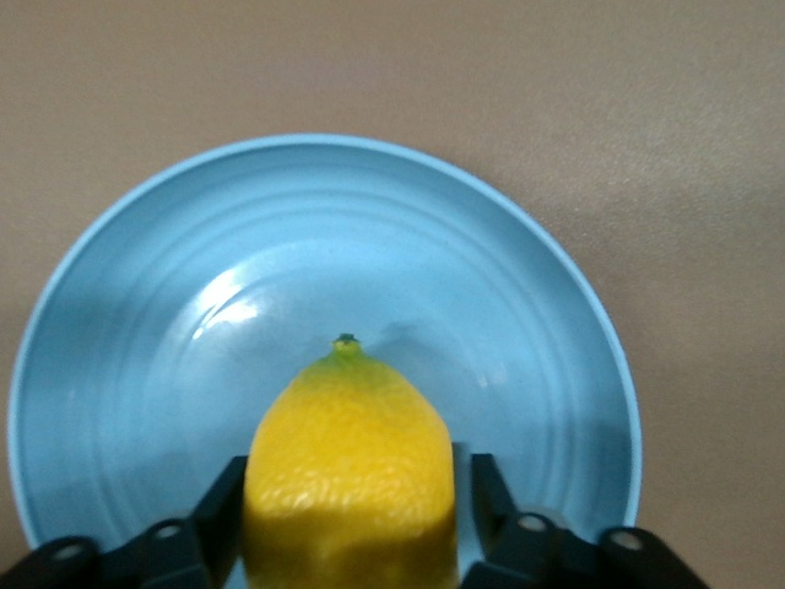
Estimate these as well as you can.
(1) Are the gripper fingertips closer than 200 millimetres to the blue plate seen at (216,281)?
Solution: Yes
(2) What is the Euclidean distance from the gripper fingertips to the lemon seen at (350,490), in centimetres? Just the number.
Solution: 5.9
